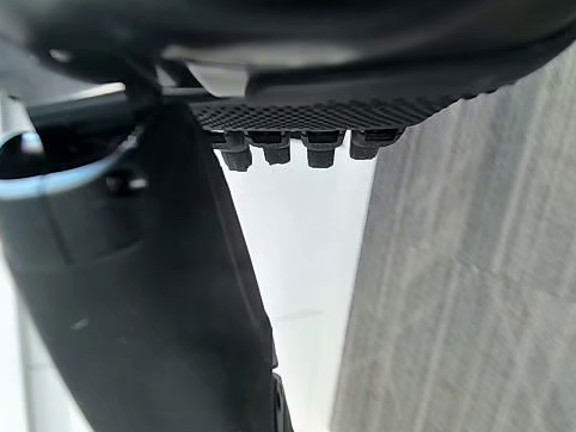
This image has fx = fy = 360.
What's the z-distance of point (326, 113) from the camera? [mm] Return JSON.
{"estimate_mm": 83}

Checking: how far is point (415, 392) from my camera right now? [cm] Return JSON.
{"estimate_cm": 80.6}

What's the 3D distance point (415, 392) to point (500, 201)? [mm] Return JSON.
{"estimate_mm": 475}

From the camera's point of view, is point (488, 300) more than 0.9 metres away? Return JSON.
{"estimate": false}

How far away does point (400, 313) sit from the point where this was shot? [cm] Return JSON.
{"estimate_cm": 83.6}

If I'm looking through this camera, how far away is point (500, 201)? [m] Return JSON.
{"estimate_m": 0.650}

